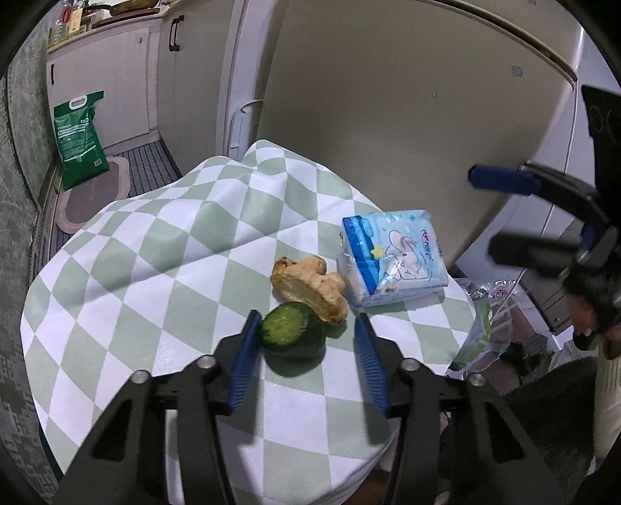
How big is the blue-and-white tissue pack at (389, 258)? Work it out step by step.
True span ≈ 5.8 cm
Opposite edges: (380, 212), (399, 301)
Span in the image = √((399 − 380)² + (301 − 212)²) = 91 px
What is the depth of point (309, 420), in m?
0.092
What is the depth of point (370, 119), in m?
0.243
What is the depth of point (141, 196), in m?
0.184
